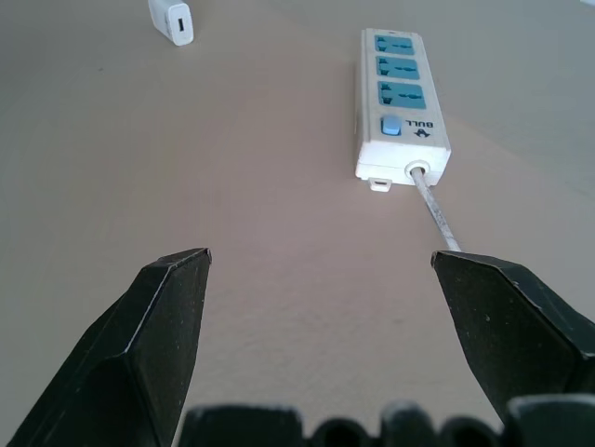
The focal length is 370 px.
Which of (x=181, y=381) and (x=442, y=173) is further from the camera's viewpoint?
(x=442, y=173)

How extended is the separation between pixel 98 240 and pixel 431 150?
22.0 centimetres

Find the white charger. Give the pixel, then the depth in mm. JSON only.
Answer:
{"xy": [171, 20], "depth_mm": 344}

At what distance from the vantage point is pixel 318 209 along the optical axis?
250 mm

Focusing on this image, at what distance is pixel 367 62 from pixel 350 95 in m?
0.035

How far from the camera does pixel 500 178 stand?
0.271 m

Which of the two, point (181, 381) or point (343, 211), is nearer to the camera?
point (181, 381)

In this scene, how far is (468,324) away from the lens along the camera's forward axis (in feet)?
0.285

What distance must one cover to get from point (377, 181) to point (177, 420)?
0.716 feet

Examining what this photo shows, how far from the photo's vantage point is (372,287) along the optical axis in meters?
0.219

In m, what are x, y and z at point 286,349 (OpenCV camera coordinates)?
(-0.003, 0.066, 0.192)

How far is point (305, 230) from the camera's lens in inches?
9.47

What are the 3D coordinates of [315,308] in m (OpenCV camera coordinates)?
(0.013, 0.048, 0.208)

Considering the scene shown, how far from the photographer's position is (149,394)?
6.3cm

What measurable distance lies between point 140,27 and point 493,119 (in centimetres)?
36.5

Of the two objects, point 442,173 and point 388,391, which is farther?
point 442,173

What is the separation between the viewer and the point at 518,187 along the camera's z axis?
0.872 feet

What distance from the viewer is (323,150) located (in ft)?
0.938
